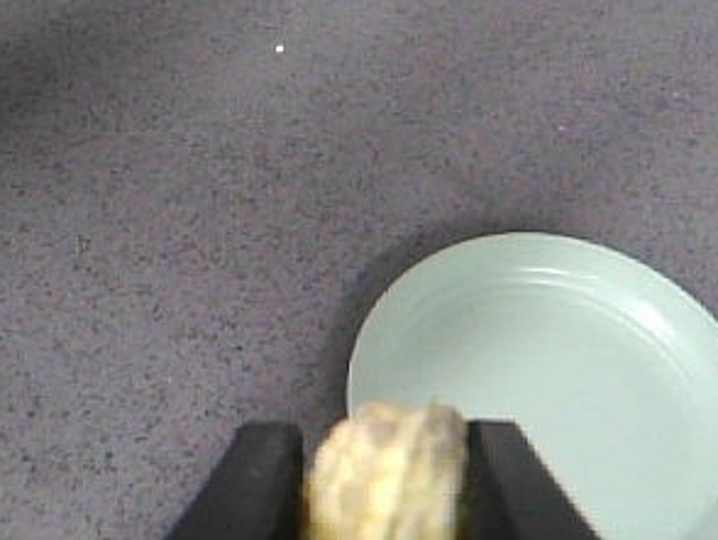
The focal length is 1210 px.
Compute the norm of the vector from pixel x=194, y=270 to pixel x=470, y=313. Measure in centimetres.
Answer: My estimate is 13.8 cm.
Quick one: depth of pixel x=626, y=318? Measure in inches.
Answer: 23.6 in from the camera.
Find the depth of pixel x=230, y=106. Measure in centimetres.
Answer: 66.6 cm or so.
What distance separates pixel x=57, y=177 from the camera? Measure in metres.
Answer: About 0.624 m.
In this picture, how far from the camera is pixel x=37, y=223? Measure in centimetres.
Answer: Estimated at 60.5 cm.
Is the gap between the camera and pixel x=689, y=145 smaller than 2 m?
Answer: Yes.
